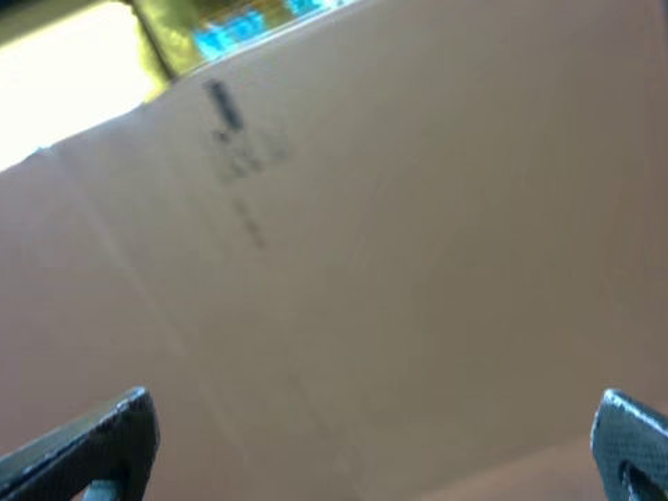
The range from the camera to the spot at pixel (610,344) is 695 millimeters.
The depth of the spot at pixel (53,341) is 706 millimeters.
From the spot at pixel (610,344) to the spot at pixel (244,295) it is 586 millimeters.
